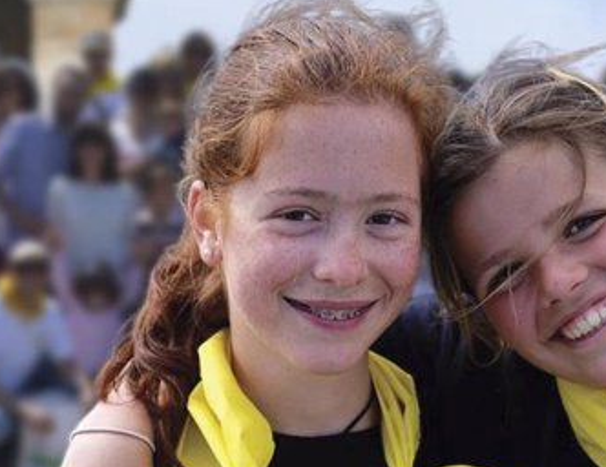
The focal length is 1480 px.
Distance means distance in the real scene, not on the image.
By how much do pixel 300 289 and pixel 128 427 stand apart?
0.31m

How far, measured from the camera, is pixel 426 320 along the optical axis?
2.15 metres

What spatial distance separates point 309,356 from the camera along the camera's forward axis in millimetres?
1779

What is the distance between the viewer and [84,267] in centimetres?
627

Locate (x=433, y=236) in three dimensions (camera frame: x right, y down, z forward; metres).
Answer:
(0.17, 0.00, 1.96)

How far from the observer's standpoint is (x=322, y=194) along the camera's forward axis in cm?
175

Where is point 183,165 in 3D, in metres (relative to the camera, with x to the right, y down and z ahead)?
(-0.17, -0.10, 2.09)

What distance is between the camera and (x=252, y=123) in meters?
1.80

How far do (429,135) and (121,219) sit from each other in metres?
4.44

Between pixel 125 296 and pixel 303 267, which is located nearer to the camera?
pixel 303 267

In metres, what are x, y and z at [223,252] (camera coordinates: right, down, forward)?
(-0.10, 0.02, 1.86)

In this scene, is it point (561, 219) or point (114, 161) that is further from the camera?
point (114, 161)

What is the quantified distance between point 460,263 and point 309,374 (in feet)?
0.84

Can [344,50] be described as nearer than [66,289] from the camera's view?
Yes

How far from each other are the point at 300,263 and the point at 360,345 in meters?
0.13

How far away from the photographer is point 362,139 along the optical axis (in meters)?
1.77

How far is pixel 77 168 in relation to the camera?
6.20 meters

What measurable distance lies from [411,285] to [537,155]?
0.24 m

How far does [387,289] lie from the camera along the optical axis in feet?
5.89

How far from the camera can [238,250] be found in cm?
180

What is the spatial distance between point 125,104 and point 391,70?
503 cm
